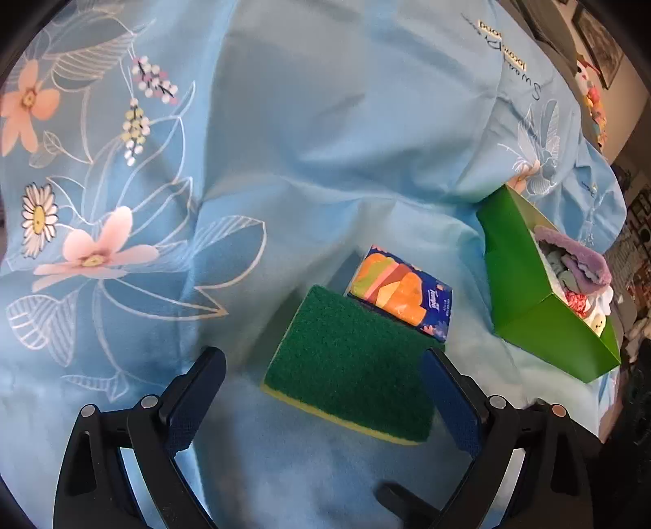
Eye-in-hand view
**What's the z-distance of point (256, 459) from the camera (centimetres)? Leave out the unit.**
9.8

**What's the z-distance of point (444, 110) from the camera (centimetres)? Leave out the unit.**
17.5

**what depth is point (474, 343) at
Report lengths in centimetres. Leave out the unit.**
17.5

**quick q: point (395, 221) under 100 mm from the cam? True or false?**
False.

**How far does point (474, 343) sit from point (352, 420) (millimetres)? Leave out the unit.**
134

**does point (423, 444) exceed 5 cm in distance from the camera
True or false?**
True.

